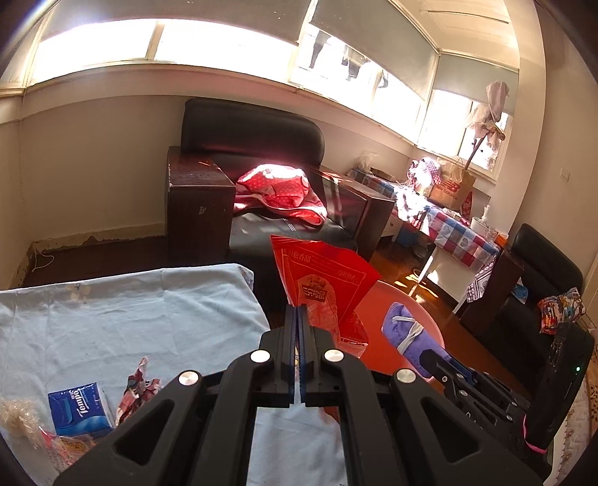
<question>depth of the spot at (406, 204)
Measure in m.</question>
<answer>1.463m from the camera.</answer>
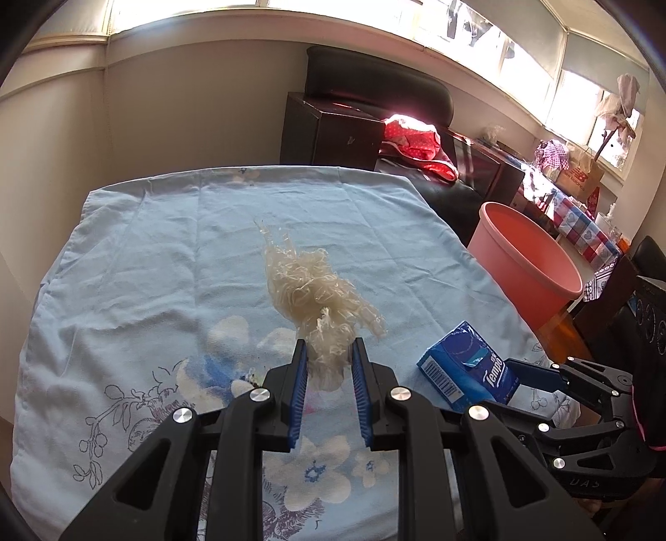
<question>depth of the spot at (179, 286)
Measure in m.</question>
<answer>0.194m from the camera.</answer>
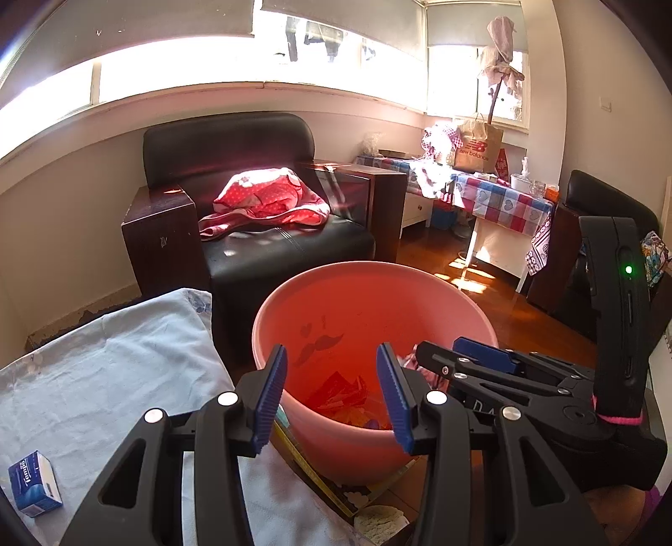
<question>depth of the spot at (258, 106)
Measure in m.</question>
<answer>1.033m from the camera.</answer>
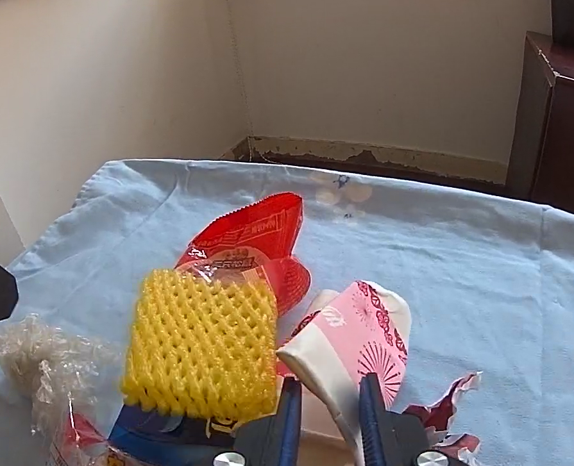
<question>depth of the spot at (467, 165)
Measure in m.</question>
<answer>1.221m from the camera.</answer>
